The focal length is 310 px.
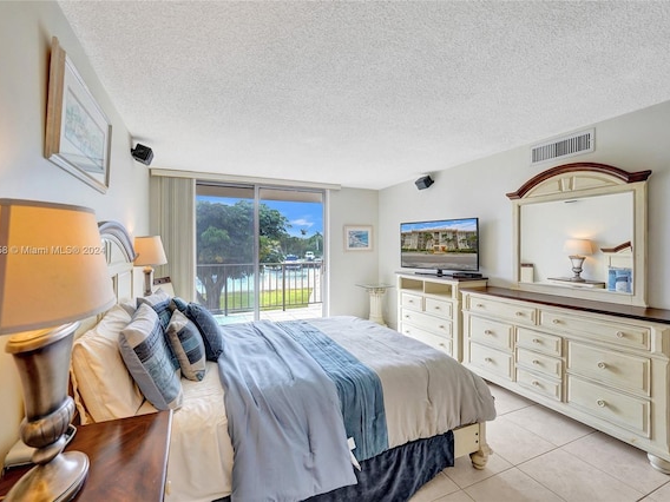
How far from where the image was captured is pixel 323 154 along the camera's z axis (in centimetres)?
344

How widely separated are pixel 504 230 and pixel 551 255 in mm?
541

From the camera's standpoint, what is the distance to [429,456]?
72.6 inches

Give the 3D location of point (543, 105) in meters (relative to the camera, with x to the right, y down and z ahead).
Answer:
(1.50, -1.05, 2.26)

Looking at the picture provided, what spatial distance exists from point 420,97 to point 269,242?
10.6 feet

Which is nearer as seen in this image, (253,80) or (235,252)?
(253,80)

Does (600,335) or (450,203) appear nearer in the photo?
(600,335)

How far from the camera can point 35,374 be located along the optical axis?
72 cm

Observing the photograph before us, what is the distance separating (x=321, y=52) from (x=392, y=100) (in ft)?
2.32

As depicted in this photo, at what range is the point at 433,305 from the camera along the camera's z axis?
12.3 ft

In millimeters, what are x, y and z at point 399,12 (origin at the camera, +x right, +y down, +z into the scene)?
(282, -1048, 1365)

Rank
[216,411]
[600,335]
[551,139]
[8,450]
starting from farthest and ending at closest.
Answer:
1. [551,139]
2. [600,335]
3. [216,411]
4. [8,450]

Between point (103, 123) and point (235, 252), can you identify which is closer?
point (103, 123)

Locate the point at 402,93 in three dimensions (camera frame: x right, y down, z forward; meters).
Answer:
(0.45, -1.05, 2.07)

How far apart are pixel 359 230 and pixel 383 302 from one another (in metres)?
1.29

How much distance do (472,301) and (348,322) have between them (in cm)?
135

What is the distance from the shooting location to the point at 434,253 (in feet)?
13.0

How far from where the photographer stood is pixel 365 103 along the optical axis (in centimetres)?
220

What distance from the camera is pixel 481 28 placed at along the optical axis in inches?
58.1

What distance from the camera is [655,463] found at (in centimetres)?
200

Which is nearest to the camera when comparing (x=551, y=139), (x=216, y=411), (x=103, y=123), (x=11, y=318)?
(x=11, y=318)

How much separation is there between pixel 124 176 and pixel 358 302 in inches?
149

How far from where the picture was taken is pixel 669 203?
223 centimetres
